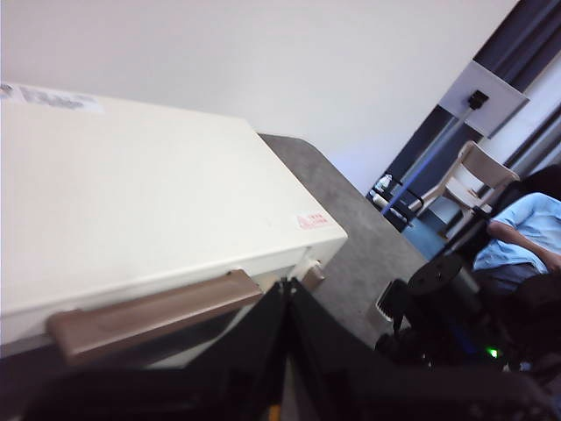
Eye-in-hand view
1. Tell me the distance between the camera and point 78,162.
In this image, the depth of point 78,162 is roughly 0.278 m.
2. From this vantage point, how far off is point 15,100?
From where the picture was taken, point 15,100 is about 0.295 m away.
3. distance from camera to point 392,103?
From the look of it, point 392,103 is 1.275 m from the camera.
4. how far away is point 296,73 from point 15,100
Between point 15,100 and point 296,73, the distance is 0.688 m.
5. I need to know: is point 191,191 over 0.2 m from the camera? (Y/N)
Y
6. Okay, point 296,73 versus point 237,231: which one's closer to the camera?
Checking point 296,73 against point 237,231, the one with less depth is point 237,231.
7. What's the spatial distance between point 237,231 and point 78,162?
Measured in 3D, the distance from point 237,231 to point 78,162 is 0.121 m.
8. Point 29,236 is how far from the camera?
Point 29,236 sits 0.213 m from the camera.
